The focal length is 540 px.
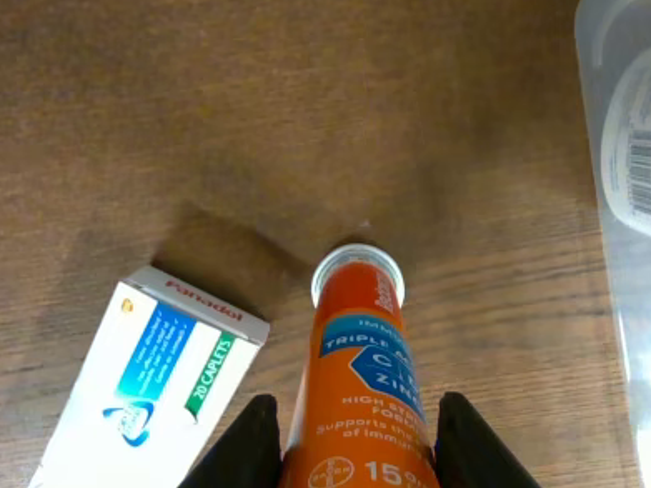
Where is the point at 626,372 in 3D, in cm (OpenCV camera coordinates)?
(12.1, 5.2, 21.0)

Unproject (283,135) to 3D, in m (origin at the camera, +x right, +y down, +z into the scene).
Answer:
(-0.015, -0.039, 0.195)

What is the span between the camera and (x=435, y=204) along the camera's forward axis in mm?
198

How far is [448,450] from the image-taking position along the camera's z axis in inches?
3.01

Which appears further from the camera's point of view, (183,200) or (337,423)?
(183,200)

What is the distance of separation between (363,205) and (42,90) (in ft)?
0.394

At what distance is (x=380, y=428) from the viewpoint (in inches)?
3.22

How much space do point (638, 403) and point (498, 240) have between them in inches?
3.63

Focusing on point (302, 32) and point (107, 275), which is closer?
point (302, 32)

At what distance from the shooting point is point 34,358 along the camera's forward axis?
0.712 ft

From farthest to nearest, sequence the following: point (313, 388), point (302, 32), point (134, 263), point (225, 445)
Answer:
point (134, 263), point (302, 32), point (313, 388), point (225, 445)

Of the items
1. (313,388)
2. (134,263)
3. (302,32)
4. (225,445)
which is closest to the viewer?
(225,445)

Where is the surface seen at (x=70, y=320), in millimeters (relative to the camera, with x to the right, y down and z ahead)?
(-97, 29, 213)

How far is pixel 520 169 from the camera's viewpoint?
0.194 meters

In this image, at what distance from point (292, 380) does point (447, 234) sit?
83 mm

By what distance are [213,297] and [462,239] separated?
3.78 inches

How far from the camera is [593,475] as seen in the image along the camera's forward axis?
220 millimetres

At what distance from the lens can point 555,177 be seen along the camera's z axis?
19.4 cm

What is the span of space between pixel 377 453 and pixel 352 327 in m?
0.043

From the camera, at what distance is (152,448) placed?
19.1 cm

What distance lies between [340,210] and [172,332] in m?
0.072

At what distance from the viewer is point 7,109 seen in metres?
0.196

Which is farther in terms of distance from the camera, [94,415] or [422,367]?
[422,367]
